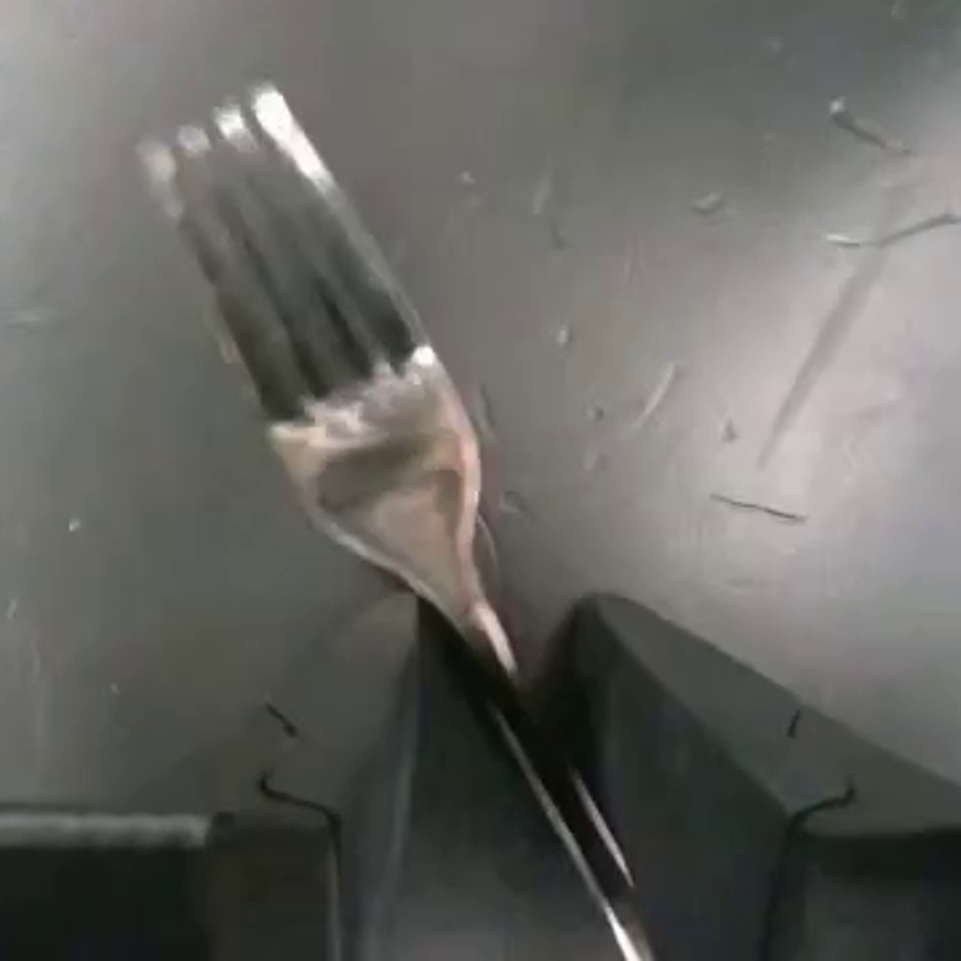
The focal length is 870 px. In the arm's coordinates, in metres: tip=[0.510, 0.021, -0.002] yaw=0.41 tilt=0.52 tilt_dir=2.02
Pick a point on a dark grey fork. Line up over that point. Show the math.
Dark grey fork: at (324, 321)
Going straight down, the gripper lands at: (508, 628)
Error right in the picture ~ -0.022 m
Error up in the picture ~ 0.037 m
Picture right, in the arm's axes = (cos(yaw), sin(yaw)) = (cos(0.41), sin(0.41)) = (0.917, 0.399)
Picture up, in the arm's axes = (-sin(yaw), cos(yaw)) = (-0.399, 0.917)
Move = error right * picture right + error up * picture up = -0.022 * (0.917, 0.399) + 0.037 * (-0.399, 0.917) = (-0.035, 0.025) m
Target = tip + move = (0.510, 0.021) + (-0.035, 0.025) = (0.475, 0.046) m
Distance to move = sqrt((-0.035)**2 + 0.025**2) = 0.043 m
Lined up before moving (within 0.02 m)? 0.043 >= 0.02, so no
